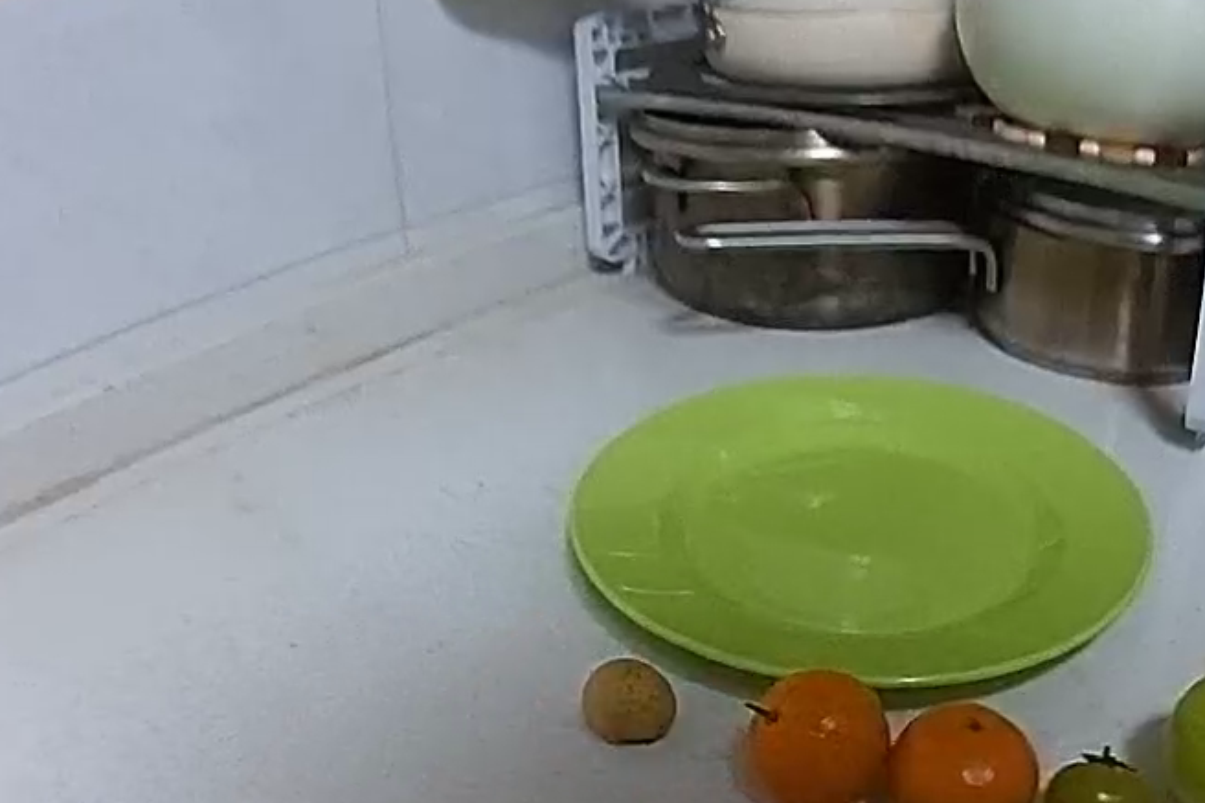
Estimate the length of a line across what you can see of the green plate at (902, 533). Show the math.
Real size ~ 21.9 cm
Edge pixels: (575, 494), (1147, 565)
Size in pixels = sqrt((1147 - 575)**2 + (565 - 494)**2) = 576 px
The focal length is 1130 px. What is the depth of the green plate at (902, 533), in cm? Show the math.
Depth = focal length * real size / size in pixels = 1130 * 21.9 / 576 = 43.0 cm
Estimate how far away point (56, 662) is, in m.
0.390
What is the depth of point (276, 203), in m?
0.557
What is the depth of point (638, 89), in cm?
61.4
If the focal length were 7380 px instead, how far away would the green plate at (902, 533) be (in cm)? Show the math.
Depth = focal length * real size / size in pixels = 7380 * 21.9 / 576 = 280.6 cm
